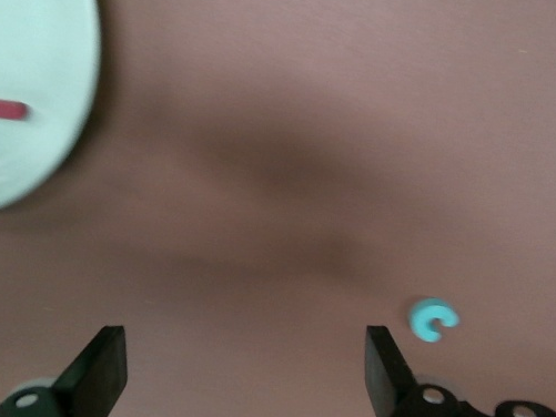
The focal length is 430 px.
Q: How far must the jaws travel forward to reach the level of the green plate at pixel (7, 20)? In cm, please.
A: About 5.8 cm.
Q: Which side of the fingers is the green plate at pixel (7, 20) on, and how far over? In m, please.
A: Left: 0.121 m.
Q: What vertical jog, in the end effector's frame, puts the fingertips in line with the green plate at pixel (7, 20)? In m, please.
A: Up: 0.134 m.
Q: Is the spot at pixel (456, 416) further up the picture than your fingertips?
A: No.
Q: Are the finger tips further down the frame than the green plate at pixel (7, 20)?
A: Yes.
